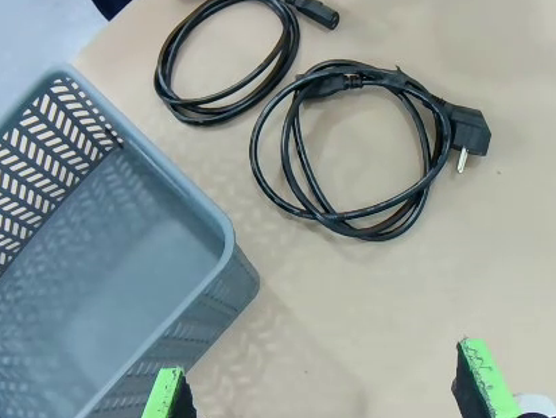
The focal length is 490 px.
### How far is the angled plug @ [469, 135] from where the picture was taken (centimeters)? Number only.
36.7

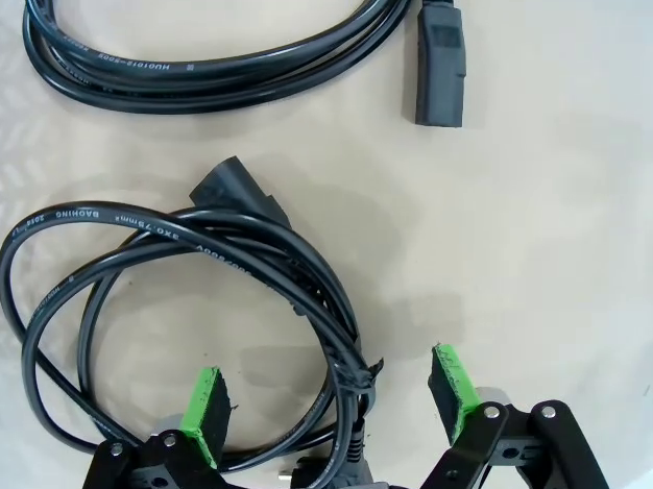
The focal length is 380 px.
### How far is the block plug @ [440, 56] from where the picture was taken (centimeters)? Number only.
11.4

